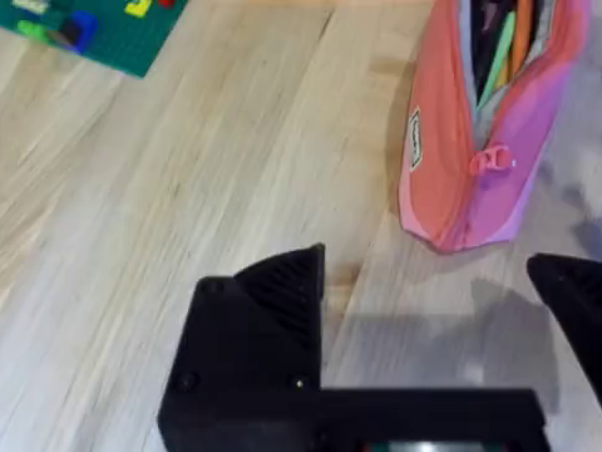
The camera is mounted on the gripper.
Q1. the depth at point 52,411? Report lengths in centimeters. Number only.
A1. 30.8

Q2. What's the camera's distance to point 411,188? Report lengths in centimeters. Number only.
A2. 29.1

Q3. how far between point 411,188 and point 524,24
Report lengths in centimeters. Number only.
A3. 13.1

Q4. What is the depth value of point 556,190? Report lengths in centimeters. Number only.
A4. 30.7

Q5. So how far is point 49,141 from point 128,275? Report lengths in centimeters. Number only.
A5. 13.0

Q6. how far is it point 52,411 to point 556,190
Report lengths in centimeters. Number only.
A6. 37.0

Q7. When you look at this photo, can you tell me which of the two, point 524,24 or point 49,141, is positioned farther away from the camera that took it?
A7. point 49,141

